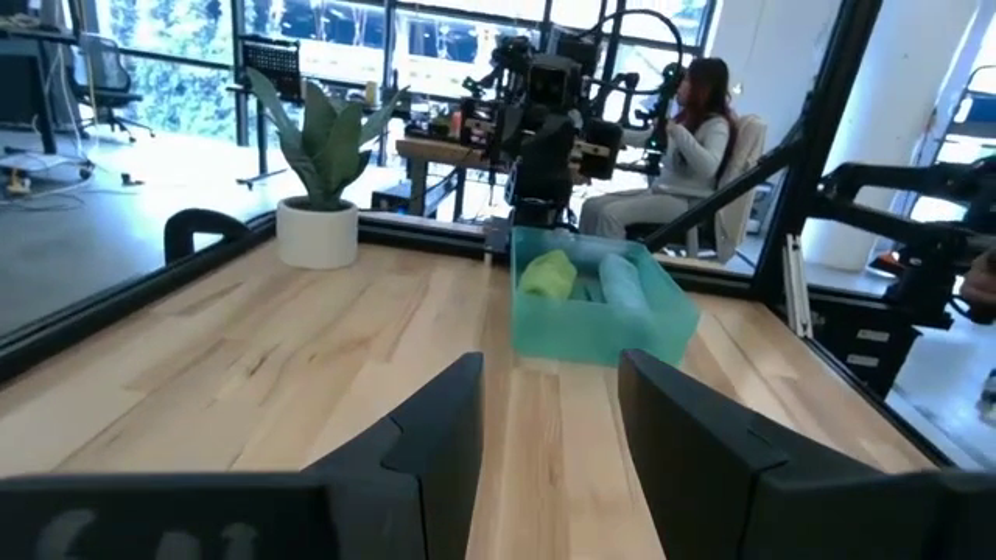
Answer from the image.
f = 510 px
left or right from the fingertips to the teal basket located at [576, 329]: Right.
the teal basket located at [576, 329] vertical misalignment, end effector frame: Down 149mm.
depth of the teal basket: 483mm.
